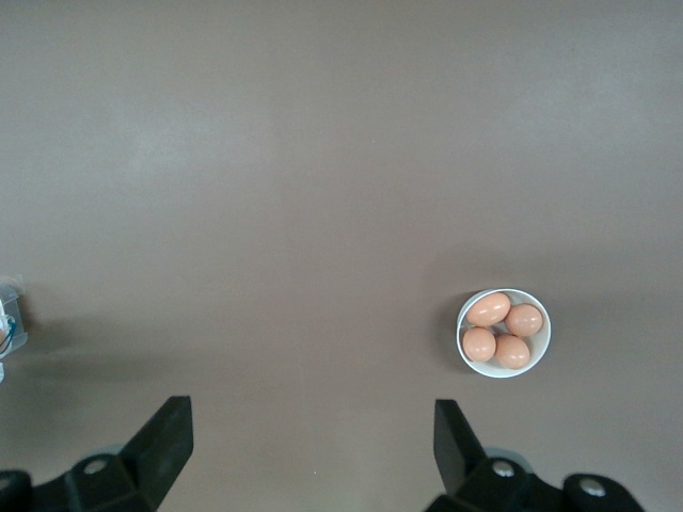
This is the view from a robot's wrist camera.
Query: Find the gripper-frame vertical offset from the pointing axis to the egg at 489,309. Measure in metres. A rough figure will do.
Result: Down by 0.05 m
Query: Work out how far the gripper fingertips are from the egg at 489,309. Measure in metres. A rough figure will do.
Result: Roughly 0.41 m
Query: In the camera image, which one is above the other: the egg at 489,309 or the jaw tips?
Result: The egg at 489,309
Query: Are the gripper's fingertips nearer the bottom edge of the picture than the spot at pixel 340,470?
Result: No
